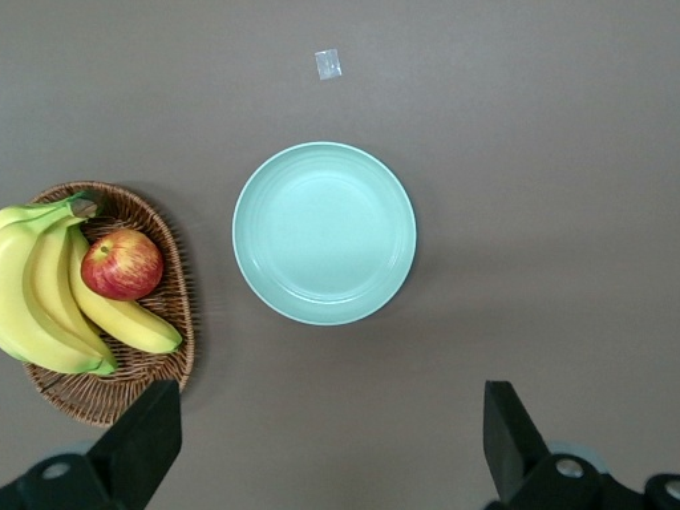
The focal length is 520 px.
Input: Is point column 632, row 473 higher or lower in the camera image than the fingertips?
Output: lower
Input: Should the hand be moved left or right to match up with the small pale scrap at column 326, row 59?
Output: left
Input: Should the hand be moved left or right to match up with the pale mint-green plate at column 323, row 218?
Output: left
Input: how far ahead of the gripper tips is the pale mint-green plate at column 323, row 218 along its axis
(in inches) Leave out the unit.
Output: 15.9
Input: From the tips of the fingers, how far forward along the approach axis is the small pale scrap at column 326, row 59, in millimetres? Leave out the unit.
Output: 406
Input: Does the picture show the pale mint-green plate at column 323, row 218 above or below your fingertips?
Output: above
